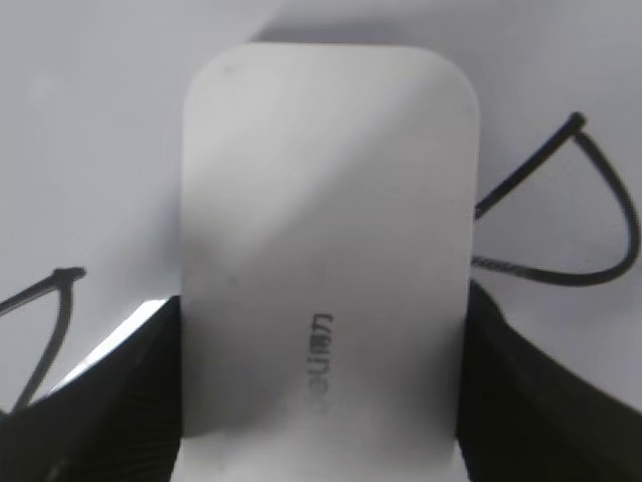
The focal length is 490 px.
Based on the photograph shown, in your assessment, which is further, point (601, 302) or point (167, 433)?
point (601, 302)

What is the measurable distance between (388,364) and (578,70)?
105mm

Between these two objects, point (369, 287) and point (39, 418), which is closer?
point (39, 418)

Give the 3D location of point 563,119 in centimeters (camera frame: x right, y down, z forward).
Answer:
(7.1, -3.0, 14.7)

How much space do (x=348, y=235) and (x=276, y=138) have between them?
0.081ft

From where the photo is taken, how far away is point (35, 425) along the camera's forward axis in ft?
0.224

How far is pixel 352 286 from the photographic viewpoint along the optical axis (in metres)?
0.102

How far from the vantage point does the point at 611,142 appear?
0.489 ft

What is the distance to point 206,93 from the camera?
100 mm

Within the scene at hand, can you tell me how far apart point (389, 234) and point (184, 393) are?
55 mm

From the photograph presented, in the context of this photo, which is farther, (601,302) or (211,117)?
(601,302)

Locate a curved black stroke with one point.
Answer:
(632, 223)

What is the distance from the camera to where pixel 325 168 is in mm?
100

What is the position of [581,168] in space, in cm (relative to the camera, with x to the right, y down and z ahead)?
(7.8, -1.6, 15.0)

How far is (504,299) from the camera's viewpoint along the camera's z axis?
15.6 centimetres

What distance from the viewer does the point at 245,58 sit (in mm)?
100

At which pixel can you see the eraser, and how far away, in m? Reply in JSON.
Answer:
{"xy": [327, 272], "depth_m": 0.102}

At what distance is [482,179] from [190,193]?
8.9 cm

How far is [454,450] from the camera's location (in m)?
0.107
